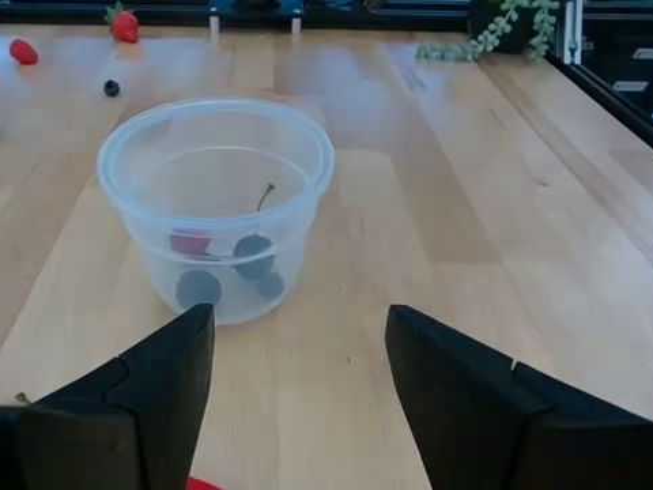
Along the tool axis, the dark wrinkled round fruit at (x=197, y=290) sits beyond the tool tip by 8.7 centimetres.
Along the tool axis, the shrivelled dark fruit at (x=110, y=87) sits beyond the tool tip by 35.9 centimetres.
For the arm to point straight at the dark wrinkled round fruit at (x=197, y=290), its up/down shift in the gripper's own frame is 3.1 centimetres down.
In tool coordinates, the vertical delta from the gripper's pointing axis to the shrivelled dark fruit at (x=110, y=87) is 5.8 centimetres up.
